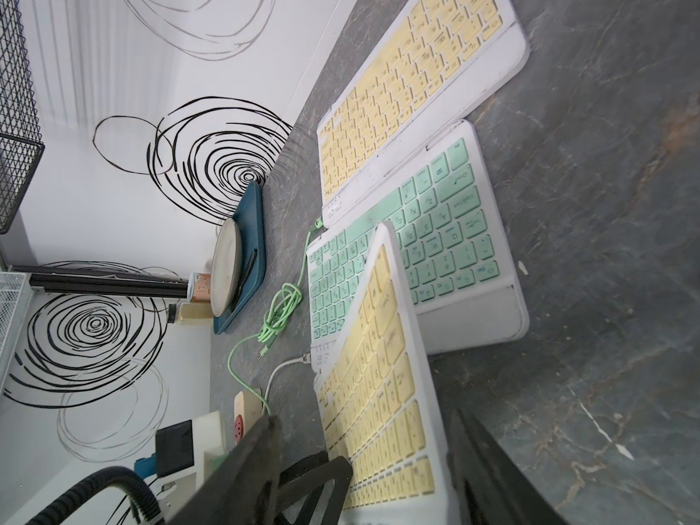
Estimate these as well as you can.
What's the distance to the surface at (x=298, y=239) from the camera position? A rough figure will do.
Looks like 426 mm.
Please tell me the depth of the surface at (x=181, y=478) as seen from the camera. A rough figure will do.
I'd say 226 mm.
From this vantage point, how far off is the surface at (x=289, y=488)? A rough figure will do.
Looks like 202 mm.
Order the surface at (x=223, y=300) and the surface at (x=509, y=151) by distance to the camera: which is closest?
The closer one is the surface at (x=509, y=151).
